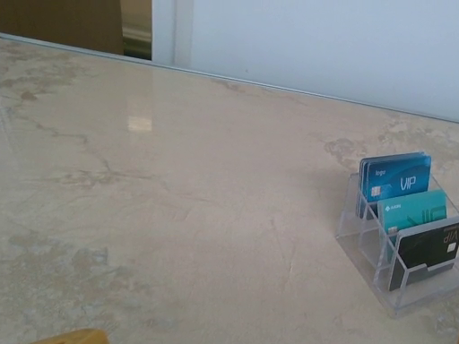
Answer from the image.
<question>Suppose the robot wants the teal card located at 413,215 to leave its view as fast as possible. Should it rotate the camera left or right?</question>
<answer>Left.</answer>
<question>If this photo were mirrored side-to-side, on which side of centre would the dark card located at 428,251 be: left or right?</question>
<answer>Left.</answer>
